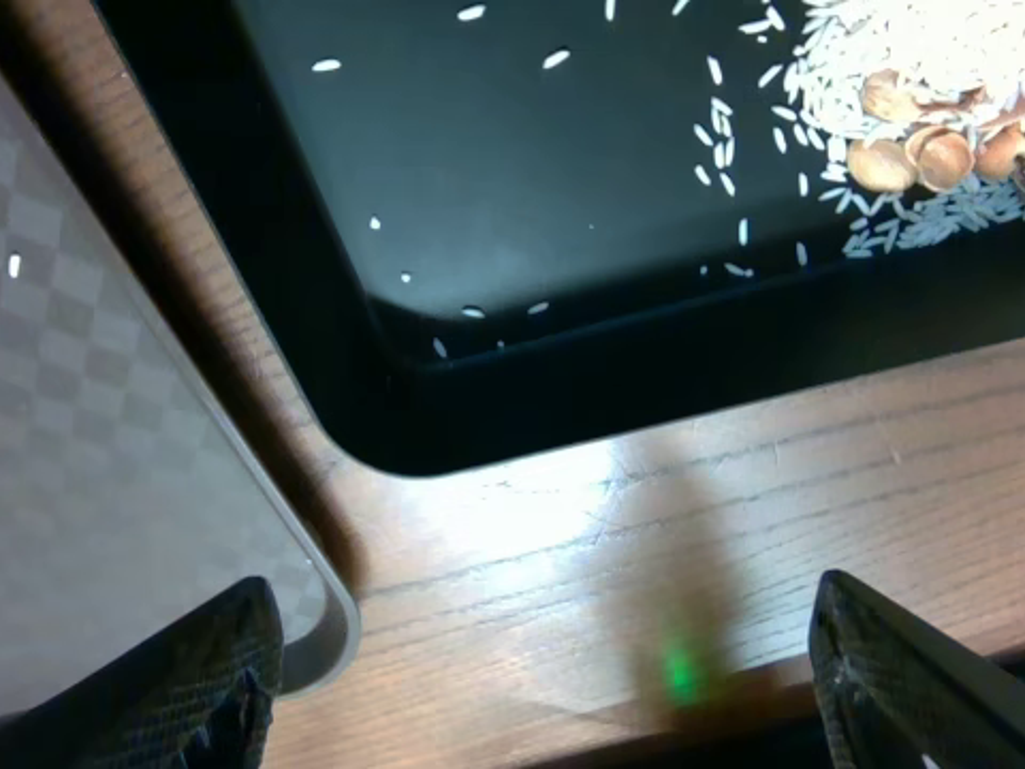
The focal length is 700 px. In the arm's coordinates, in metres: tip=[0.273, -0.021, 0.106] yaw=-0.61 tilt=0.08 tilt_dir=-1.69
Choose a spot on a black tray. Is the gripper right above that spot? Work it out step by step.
Black tray: pixel (517, 163)
Where the gripper would land: (519, 306)
Offset right in the picture ≈ 0.000 m
Offset up in the picture ≈ 0.040 m
Picture right, in the arm's axes = (cos(yaw), sin(yaw)) = (cos(-0.61), sin(-0.61)) = (0.820, -0.573)
Picture up, in the arm's axes = (-sin(yaw), cos(yaw)) = (0.573, 0.820)
Move = offset right × picture right + offset up × picture up = 0.000 × (0.820, -0.573) + 0.040 × (0.573, 0.820) = (0.023, 0.033) m
Goal = tip + move = (0.273, -0.021) + (0.023, 0.033) = (0.296, 0.012) m
Length of the move = √(0.023² + 0.033²) = 0.040 m
Lined up (within 0.02 m)? 0.040 ≥ 0.02, so no
